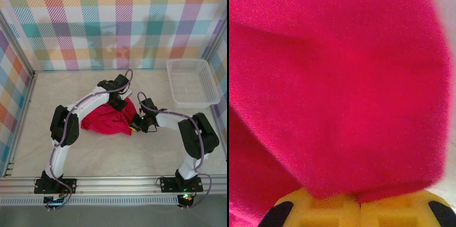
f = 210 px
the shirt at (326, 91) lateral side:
Left
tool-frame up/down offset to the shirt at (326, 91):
Up: 4.4 centimeters
